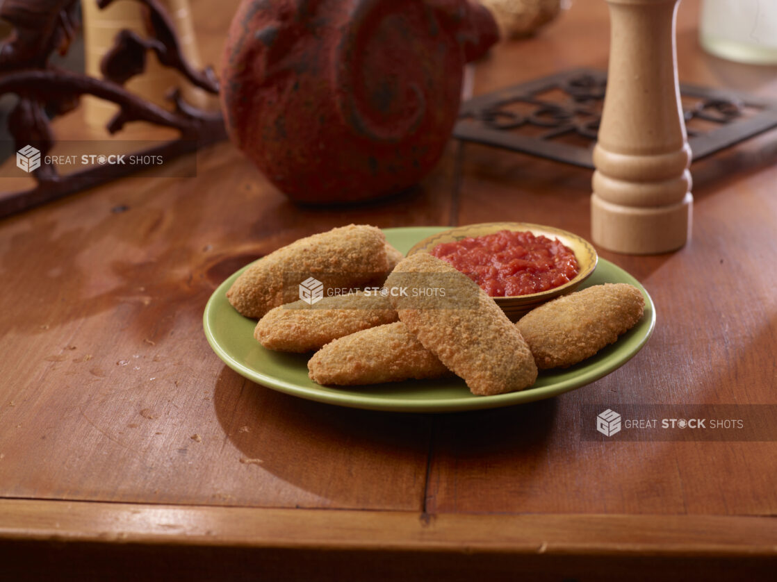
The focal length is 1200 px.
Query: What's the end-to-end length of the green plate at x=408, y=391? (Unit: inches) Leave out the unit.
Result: 7.2
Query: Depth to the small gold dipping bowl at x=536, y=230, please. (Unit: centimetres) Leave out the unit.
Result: 64.5
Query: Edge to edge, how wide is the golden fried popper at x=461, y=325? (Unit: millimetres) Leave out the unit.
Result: 35
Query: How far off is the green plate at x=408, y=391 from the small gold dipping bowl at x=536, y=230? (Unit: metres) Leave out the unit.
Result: 0.161
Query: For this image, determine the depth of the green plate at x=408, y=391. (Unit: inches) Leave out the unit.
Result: 20.5
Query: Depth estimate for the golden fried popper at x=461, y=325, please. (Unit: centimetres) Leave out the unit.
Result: 52.6
